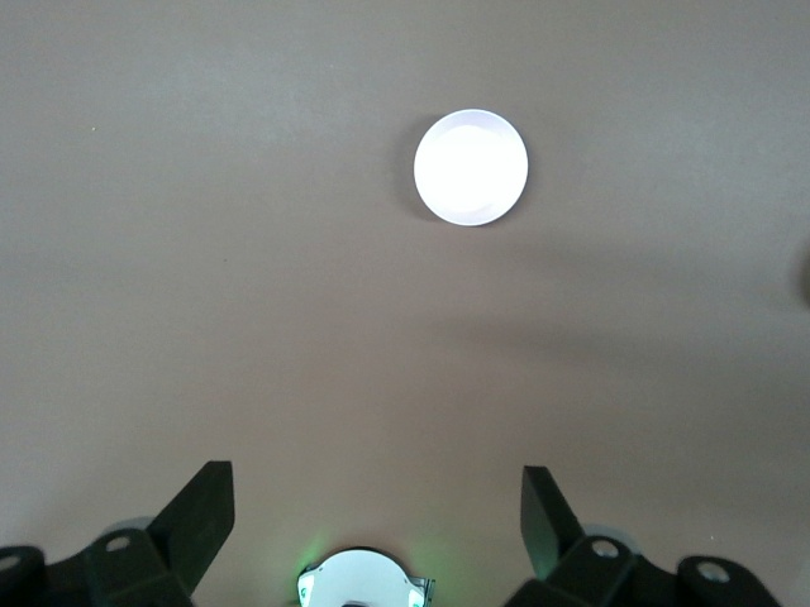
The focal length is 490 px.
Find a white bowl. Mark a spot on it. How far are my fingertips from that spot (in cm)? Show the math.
Where the fingertips would meet: at (378, 494), depth ~ 16.4 cm
White bowl: at (471, 163), depth ~ 55.4 cm
Forward = object depth - fingertip depth = 55.4 - 16.4 = 39.0 cm
Right of the fingertips ~ 8.1 cm
Down from the fingertips ~ -22.6 cm
Distance = sqrt(forward**2 + right**2 + down**2) = sqrt(39.0**2 + 8.1**2 + (-22.6)**2) = 45.8 cm
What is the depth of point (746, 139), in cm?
54.3
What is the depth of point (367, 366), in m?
0.63
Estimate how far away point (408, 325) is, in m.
0.61
